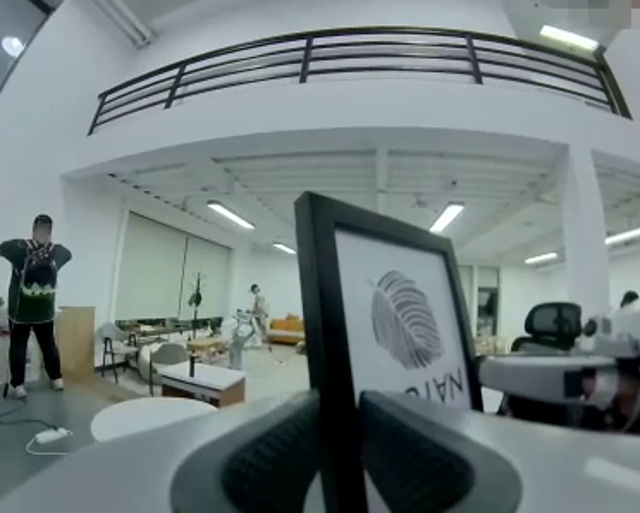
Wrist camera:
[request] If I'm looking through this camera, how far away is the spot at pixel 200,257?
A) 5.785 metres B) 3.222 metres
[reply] A
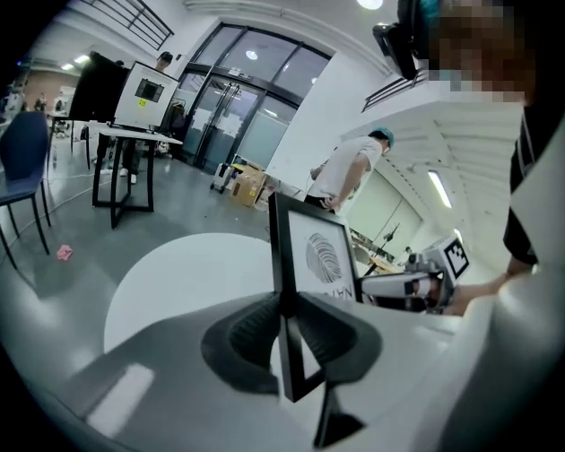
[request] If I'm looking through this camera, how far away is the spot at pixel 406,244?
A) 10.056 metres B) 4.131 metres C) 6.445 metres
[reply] B
